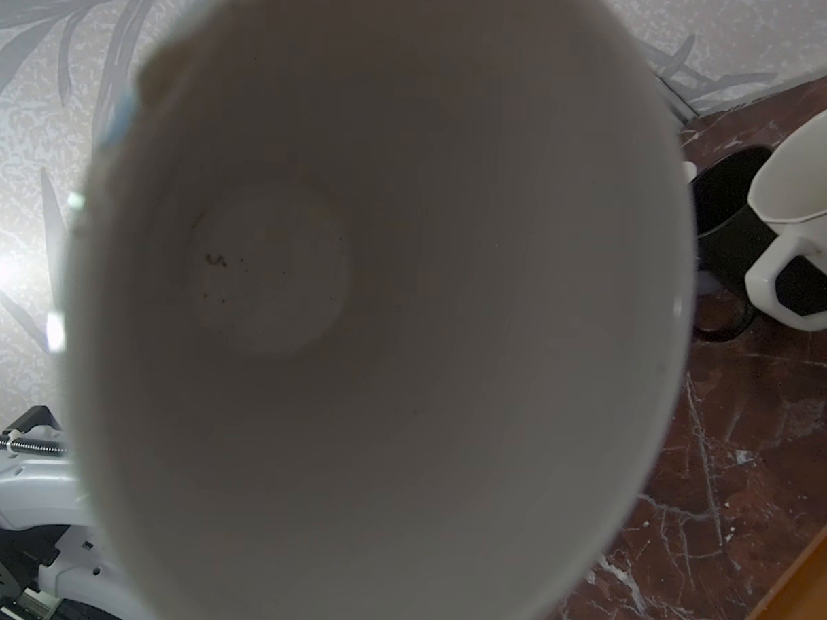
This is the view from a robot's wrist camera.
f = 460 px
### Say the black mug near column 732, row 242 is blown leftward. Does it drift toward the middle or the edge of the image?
the middle

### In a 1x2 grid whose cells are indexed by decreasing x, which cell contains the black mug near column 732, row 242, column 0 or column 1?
column 0

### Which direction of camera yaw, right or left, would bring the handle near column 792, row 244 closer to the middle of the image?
right

